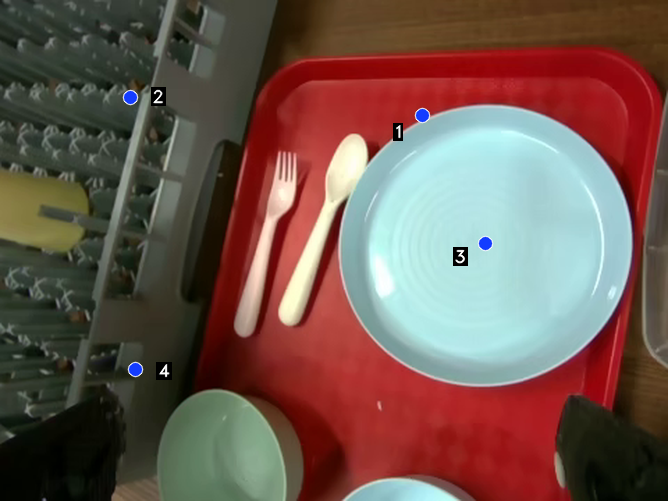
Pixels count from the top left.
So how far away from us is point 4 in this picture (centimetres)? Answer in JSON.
{"result_cm": 36.6}
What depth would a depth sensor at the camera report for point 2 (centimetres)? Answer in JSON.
{"result_cm": 38.3}
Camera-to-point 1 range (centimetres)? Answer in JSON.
{"result_cm": 34.0}
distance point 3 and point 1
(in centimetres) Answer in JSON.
{"result_cm": 11.1}
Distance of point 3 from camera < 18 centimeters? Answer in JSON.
{"result": false}
